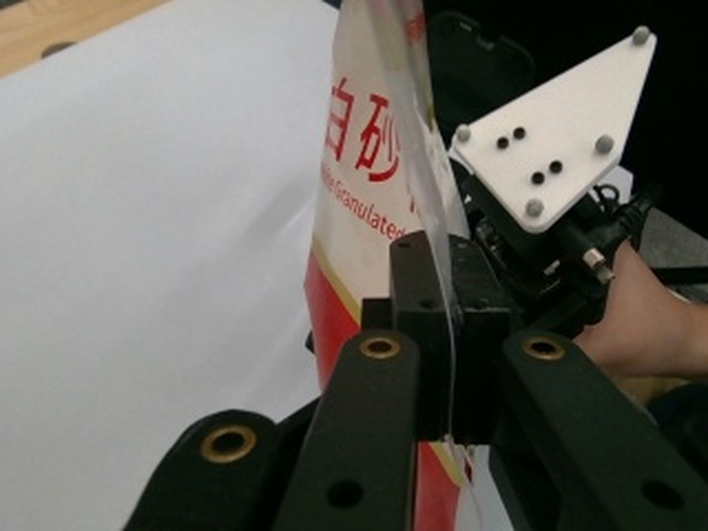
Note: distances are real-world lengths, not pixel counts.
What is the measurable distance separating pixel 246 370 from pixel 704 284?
1.38 meters

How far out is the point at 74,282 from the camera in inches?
11.79

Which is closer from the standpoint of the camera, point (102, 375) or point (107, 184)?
point (102, 375)

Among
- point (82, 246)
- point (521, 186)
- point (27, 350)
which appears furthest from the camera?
point (82, 246)

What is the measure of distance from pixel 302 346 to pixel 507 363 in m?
0.25

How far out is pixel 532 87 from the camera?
28.1cm

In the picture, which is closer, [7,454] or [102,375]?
[7,454]

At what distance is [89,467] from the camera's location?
0.25 metres

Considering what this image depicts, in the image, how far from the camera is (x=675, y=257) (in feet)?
4.66

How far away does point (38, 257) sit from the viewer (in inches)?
11.94

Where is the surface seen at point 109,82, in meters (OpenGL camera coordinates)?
(-0.200, 0.150, -0.401)

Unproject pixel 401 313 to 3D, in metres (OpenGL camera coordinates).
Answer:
(0.008, -0.008, -0.082)

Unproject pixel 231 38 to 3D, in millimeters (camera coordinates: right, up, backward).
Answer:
(-119, 222, -474)

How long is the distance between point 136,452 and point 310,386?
10.0 centimetres

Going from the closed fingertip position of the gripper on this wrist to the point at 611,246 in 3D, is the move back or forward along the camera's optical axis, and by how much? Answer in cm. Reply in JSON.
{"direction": "forward", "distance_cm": 5.5}

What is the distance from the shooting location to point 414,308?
8.2 cm

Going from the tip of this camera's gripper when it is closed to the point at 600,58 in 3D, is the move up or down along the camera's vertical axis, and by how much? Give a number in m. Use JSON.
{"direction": "up", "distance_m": 0.084}

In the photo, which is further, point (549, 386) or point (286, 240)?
point (286, 240)

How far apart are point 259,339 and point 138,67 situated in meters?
0.28

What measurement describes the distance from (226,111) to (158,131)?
0.199ft

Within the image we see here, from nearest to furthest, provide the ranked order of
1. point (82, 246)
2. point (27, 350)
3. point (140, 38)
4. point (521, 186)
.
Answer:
point (521, 186) → point (27, 350) → point (82, 246) → point (140, 38)

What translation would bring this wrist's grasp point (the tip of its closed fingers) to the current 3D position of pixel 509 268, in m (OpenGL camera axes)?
(0.047, 0.005, -0.081)

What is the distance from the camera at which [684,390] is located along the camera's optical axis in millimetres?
363

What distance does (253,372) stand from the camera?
0.29m

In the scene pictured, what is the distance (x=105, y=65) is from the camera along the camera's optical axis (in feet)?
1.35

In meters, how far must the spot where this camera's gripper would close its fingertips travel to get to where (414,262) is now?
0.01
